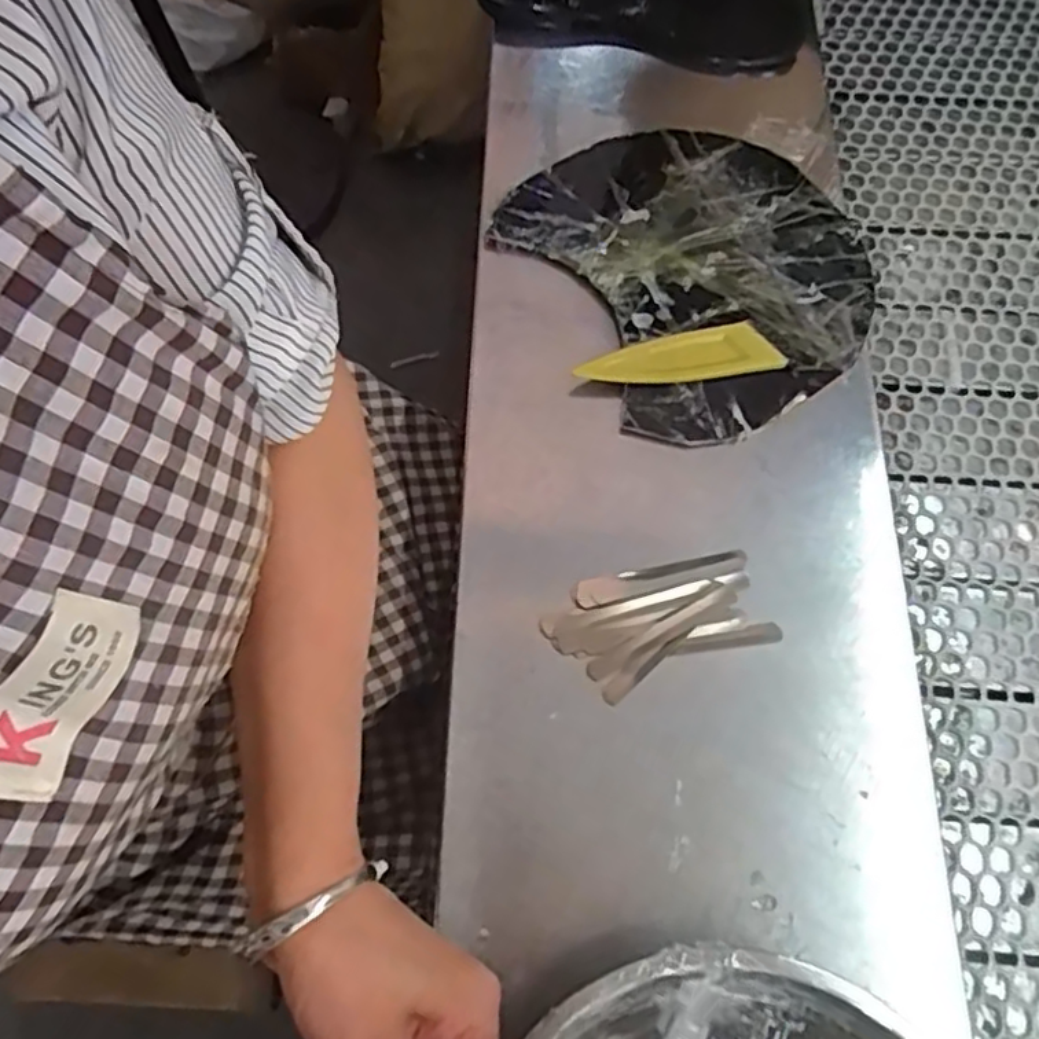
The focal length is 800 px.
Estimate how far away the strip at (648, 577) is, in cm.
43.4
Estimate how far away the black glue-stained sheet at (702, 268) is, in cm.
51.4
